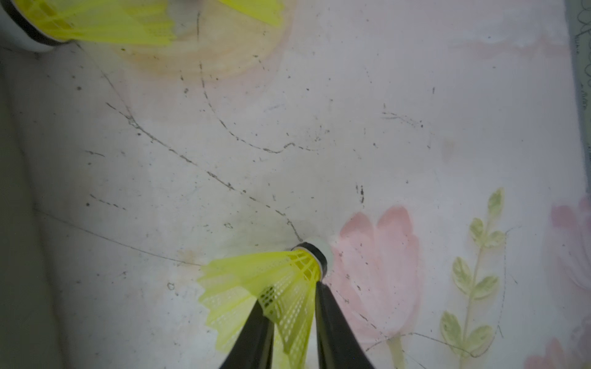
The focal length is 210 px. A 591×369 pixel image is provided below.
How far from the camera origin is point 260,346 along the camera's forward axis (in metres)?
0.06

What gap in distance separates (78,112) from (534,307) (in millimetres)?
392

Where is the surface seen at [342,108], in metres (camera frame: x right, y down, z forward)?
(0.038, -0.052, 0.159)

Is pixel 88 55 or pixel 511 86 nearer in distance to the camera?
pixel 88 55

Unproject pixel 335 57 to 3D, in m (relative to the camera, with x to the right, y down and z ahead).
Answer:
(0.032, -0.087, 0.158)

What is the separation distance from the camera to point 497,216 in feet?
0.61

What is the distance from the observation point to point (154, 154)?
134 millimetres

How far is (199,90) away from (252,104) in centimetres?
3.6

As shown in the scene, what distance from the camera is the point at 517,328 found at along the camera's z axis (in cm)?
18.9

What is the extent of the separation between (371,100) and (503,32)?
0.15 metres

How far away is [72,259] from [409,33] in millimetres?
281

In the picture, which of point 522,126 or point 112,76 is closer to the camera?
point 112,76

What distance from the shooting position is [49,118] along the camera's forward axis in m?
0.12

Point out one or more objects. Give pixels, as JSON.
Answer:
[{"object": "shuttlecock", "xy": [265, 274]}]

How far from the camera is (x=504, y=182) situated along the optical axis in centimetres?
18.8

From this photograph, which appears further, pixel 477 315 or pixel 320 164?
pixel 477 315

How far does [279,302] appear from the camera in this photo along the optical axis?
85 millimetres

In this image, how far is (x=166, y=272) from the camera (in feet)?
0.44
